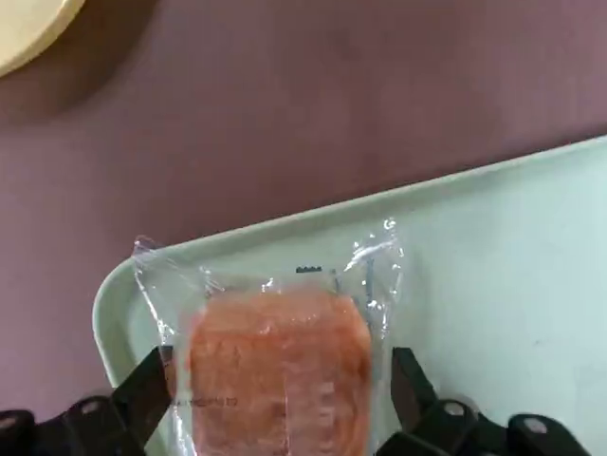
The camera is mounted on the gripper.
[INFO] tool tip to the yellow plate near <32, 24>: 6.9 in.
